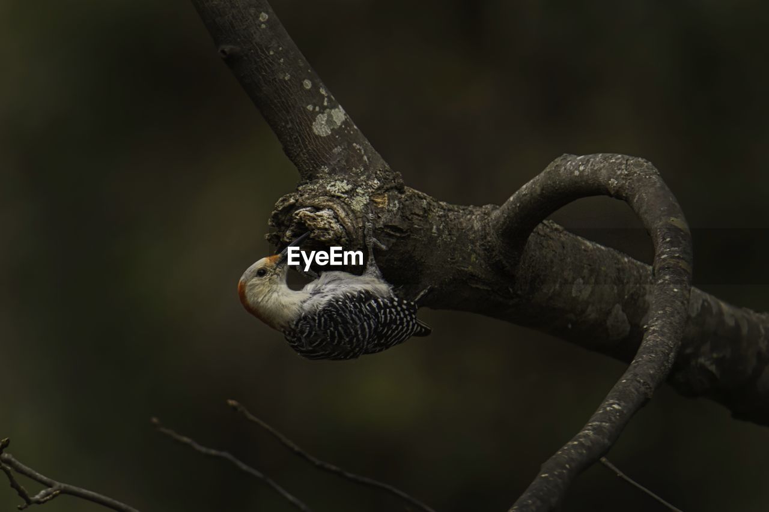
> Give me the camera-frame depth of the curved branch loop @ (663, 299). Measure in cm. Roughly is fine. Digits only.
61
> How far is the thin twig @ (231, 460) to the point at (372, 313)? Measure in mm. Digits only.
138
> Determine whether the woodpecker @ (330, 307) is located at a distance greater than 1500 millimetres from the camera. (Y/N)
N
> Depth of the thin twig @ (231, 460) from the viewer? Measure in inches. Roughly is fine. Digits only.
30
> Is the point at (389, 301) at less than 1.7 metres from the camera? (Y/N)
Y
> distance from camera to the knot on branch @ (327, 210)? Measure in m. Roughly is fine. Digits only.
0.74
